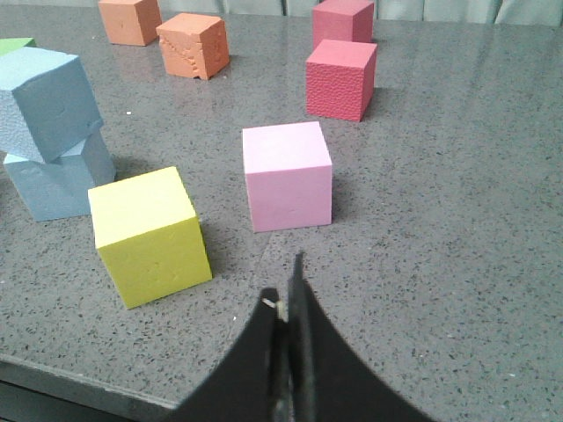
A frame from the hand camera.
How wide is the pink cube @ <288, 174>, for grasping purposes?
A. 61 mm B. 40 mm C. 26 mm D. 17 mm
A
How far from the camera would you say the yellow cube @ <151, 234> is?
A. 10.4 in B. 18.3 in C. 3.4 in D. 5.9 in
A
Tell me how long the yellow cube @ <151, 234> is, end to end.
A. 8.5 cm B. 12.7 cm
A
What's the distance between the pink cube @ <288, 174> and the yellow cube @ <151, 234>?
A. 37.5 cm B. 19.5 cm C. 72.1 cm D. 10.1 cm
D
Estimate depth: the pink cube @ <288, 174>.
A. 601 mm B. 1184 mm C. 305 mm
C
